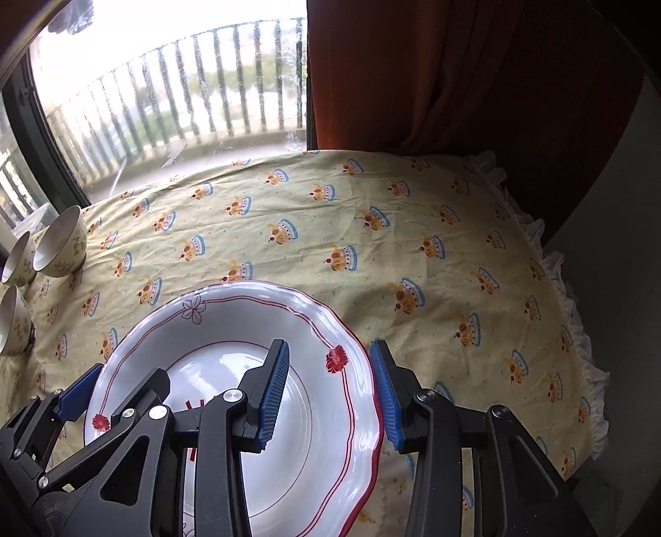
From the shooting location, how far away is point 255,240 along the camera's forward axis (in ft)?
0.971

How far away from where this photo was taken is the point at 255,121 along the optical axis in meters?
1.609

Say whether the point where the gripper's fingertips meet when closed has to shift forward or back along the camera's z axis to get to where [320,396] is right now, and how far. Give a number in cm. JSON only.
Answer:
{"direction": "back", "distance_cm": 2.2}

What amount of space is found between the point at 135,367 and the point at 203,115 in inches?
81.18

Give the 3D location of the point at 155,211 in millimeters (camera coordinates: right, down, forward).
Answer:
(-271, -113, 322)

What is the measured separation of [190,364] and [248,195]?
0.889 ft

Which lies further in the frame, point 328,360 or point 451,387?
point 451,387

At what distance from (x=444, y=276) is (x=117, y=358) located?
1.048ft

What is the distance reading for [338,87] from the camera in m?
0.313

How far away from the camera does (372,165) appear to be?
376 millimetres

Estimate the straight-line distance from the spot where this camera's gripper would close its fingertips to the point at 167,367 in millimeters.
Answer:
104

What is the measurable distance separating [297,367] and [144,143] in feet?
7.893

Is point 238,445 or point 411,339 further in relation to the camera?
point 411,339

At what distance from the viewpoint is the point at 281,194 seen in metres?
0.338

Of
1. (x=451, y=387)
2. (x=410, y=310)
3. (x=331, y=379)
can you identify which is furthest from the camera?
(x=410, y=310)

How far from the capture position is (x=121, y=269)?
268 mm

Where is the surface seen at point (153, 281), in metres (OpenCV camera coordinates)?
(-0.215, -0.003, 0.261)

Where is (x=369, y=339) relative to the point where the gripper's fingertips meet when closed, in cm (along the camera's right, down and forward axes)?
(3.8, 1.7, 10.9)

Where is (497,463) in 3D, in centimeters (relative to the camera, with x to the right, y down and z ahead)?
(4.8, 5.1, 4.7)

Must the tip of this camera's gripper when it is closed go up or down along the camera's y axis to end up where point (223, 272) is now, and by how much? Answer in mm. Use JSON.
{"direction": "up", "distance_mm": 50}

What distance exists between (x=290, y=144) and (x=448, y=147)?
1585 millimetres

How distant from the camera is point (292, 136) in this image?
1711 mm

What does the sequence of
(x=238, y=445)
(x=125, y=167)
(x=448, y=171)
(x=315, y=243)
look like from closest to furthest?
(x=238, y=445) → (x=315, y=243) → (x=448, y=171) → (x=125, y=167)

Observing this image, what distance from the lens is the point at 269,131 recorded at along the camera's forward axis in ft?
5.578

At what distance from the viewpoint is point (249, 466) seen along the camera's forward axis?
0.347ft

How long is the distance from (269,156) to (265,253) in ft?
0.651

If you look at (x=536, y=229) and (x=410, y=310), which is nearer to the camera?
(x=410, y=310)
